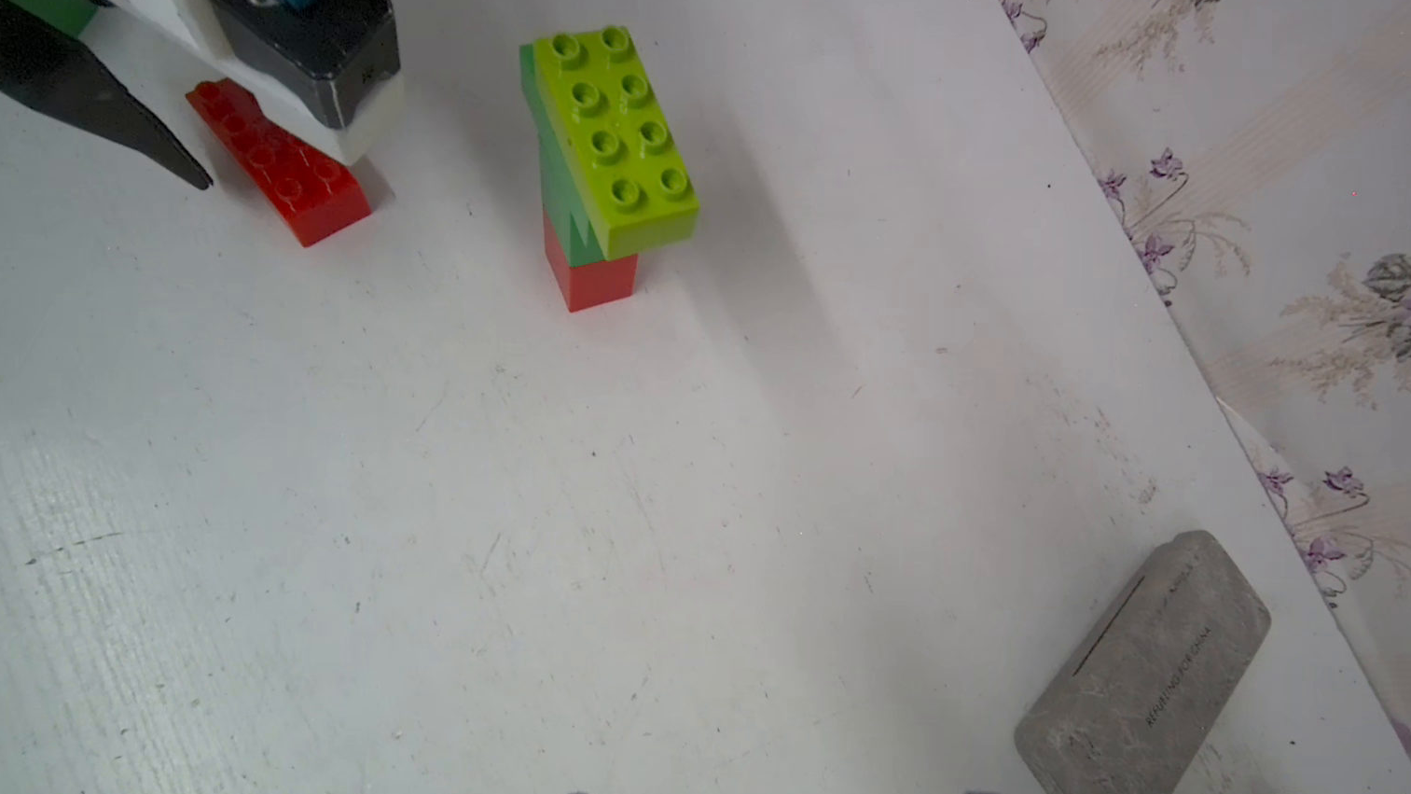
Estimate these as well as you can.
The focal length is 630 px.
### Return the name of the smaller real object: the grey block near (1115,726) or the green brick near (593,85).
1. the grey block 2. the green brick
2

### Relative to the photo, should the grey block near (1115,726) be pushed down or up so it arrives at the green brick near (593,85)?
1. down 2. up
2

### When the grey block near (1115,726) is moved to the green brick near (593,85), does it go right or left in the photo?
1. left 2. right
1

